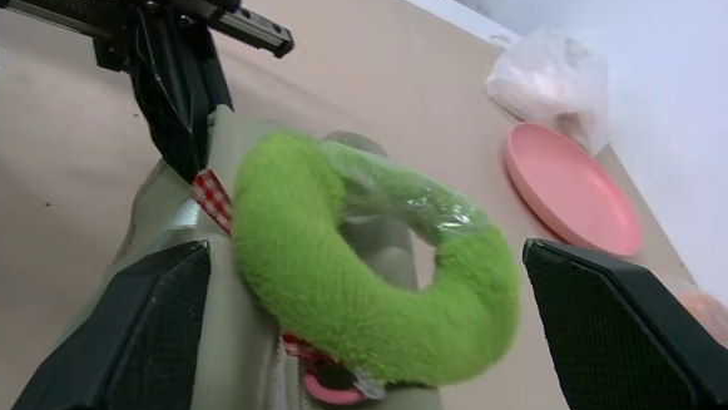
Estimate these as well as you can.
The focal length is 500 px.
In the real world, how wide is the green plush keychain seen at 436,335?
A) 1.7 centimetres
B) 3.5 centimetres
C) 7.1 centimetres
C) 7.1 centimetres
